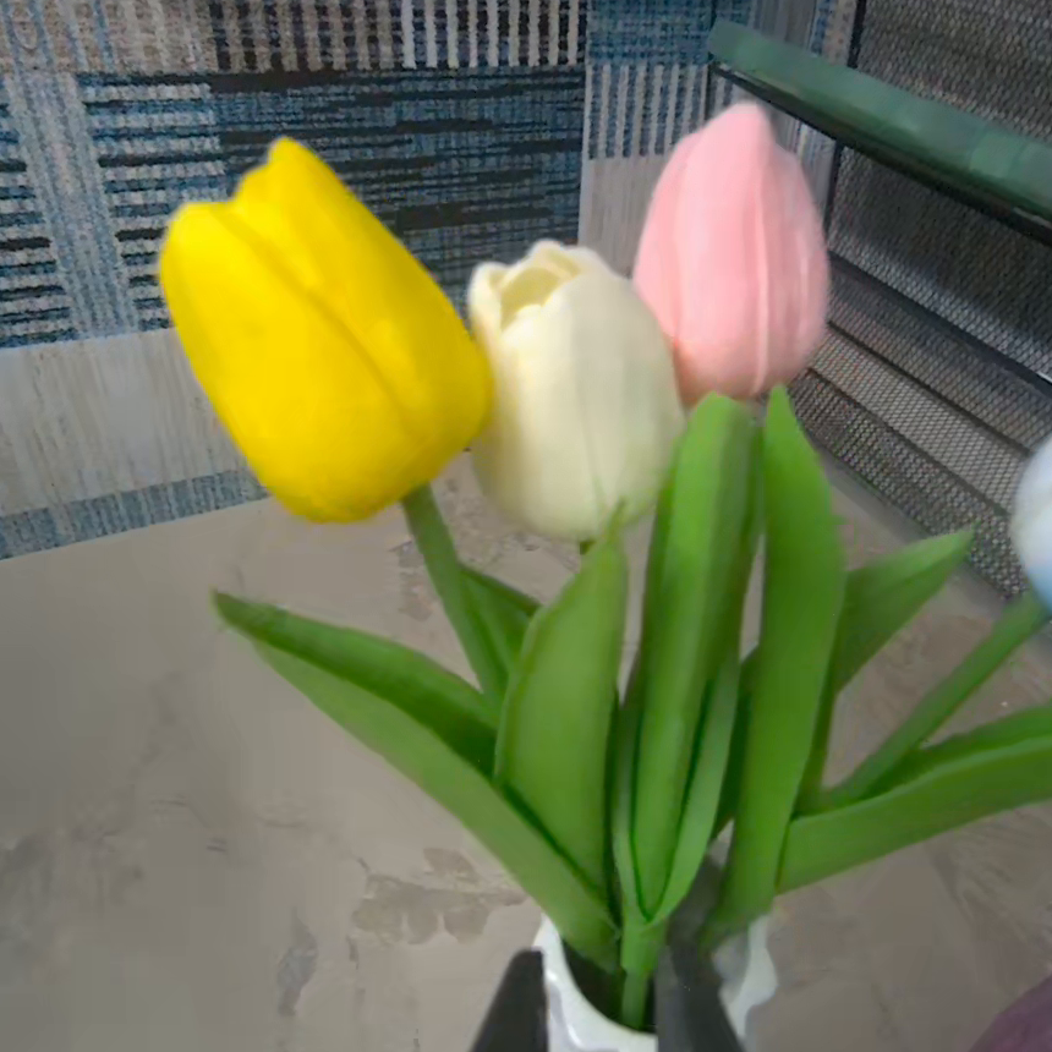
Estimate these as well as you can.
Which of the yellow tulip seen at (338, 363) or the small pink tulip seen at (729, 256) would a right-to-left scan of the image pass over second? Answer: The yellow tulip
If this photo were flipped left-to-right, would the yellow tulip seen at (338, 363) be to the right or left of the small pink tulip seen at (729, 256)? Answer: Right
